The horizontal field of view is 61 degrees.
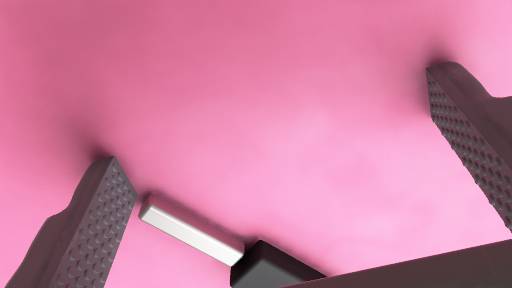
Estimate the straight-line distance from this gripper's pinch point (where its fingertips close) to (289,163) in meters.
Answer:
0.014

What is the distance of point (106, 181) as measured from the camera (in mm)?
147

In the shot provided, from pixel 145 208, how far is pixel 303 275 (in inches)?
2.77

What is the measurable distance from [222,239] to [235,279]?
0.062 ft

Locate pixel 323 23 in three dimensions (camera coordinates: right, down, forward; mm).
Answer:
(21, -37, 133)

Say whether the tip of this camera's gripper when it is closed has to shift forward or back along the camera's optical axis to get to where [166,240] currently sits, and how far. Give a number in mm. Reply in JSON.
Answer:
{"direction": "forward", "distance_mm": 27}

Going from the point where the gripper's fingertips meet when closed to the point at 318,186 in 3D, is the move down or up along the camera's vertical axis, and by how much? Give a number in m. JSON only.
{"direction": "down", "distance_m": 0.019}

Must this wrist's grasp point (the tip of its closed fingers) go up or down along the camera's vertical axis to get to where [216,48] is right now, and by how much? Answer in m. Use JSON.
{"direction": "up", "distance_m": 0.028}

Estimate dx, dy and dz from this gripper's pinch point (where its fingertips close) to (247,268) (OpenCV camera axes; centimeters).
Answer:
(-0.8, 5.2, 2.0)

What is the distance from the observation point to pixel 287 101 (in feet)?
0.482

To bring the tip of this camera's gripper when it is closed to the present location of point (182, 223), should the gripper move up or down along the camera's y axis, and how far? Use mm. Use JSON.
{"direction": "down", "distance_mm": 33}

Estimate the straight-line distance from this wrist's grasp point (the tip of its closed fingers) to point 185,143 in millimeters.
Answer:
30

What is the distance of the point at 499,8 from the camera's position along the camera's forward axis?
0.130 m

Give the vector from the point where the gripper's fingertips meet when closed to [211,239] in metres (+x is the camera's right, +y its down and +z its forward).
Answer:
(-0.022, 0.040, 0.016)

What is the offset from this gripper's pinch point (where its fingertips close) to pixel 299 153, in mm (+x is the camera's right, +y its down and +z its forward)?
(11, 6, 4)

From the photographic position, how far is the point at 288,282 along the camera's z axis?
6.98 inches

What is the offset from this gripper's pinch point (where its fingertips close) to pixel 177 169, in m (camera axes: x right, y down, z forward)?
(-0.034, 0.012, 0.008)

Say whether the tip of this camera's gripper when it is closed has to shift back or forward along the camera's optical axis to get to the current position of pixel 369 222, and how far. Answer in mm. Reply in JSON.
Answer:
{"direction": "forward", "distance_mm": 21}

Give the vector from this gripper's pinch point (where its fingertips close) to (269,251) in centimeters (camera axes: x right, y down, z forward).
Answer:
(0.1, 4.6, 2.2)
